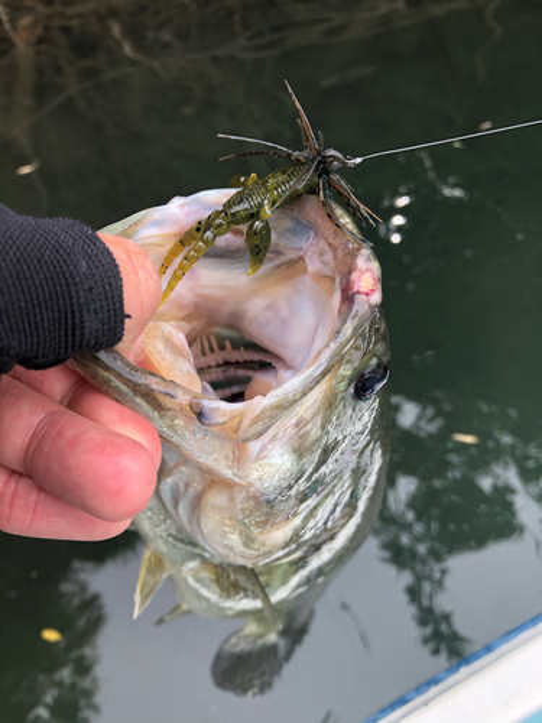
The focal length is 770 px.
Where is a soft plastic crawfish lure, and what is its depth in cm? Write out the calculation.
Pixel: (269, 198)
Opposite edges: (162, 268), (362, 158)
Span in the image = √((362 - 162)² + (268 - 158)²) = 228 px
True span ≈ 8.4 cm
Distance = focal length · true span / span in the image = 770 · 8.4 / 228 = 28.4 cm
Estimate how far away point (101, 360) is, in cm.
26.1
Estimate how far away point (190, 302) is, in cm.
33.3
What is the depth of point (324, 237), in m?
0.294
